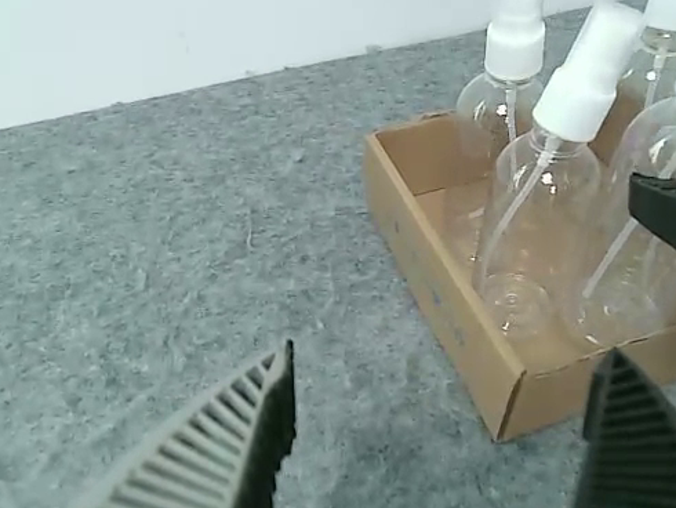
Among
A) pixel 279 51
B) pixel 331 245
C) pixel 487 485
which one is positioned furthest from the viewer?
pixel 279 51

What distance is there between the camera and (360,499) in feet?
0.859

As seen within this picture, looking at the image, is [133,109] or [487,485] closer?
[487,485]

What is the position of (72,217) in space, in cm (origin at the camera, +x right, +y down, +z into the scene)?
(-16.3, -2.2, 39.0)

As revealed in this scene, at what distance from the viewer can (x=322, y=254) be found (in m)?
0.355

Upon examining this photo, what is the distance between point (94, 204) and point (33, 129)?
10.1 cm

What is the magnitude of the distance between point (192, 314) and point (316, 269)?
0.232ft

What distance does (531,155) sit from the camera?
0.250 m

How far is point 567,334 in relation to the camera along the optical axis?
0.980ft

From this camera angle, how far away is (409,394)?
29.2 cm

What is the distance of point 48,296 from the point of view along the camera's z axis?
0.349 meters

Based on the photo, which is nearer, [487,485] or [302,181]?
[487,485]

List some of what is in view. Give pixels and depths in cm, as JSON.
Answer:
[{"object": "box", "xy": [431, 251], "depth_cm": 27.7}, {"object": "bottles", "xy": [542, 210], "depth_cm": 26.2}]

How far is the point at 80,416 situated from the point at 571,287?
0.780 ft

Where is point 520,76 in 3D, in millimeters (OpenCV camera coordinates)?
(80, -78, 270)

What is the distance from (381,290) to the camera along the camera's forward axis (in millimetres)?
335

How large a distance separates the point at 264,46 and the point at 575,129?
323 mm

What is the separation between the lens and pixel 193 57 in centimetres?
48.4
